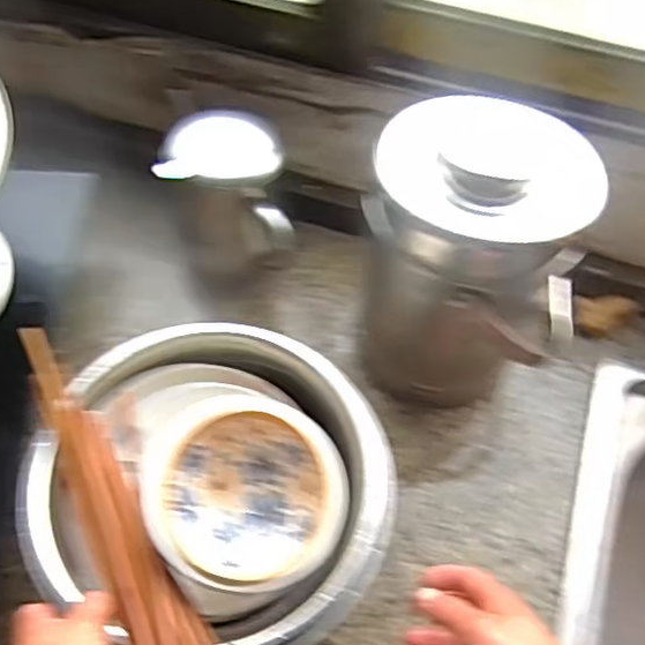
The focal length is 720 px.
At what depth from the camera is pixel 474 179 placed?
51.1cm

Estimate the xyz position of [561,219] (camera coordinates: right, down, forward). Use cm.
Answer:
(16.7, -7.1, 51.2)

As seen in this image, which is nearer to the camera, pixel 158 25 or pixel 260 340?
pixel 260 340

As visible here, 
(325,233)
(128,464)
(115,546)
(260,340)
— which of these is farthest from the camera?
(325,233)

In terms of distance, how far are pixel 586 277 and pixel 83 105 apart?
0.56 m

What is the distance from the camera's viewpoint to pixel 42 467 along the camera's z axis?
1.711 ft

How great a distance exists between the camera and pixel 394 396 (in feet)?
2.29

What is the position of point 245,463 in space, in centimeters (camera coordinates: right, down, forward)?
(-5.8, 10.5, 52.7)

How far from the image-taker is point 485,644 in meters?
0.41

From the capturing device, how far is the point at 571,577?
60.1 centimetres

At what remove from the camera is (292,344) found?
591mm

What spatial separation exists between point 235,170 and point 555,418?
38.0 centimetres

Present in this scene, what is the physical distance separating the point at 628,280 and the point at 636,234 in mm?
60

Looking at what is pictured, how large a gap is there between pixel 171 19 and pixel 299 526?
49.6cm

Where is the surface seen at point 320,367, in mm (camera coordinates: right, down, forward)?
(-2, 37, 585)

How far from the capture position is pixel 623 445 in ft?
2.21

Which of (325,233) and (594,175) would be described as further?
(325,233)

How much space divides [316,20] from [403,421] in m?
0.37

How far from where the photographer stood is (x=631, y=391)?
703 millimetres

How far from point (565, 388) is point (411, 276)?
9.56 inches

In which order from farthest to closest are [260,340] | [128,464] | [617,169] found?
[617,169], [260,340], [128,464]

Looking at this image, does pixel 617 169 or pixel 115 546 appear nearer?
pixel 115 546

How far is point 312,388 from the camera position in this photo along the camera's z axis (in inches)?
22.75
